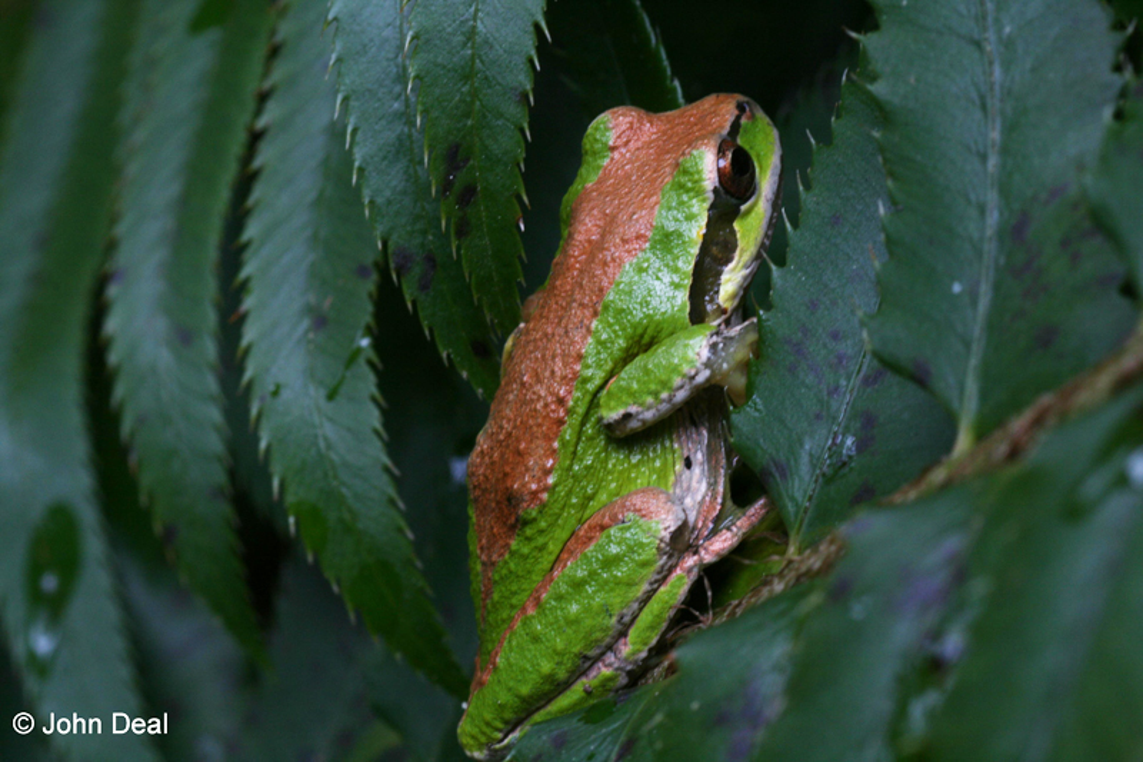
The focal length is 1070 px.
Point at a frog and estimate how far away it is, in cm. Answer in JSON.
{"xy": [617, 415], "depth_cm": 5.9}
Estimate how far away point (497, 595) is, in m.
0.059
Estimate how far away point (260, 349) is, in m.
0.066
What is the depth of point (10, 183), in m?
0.089
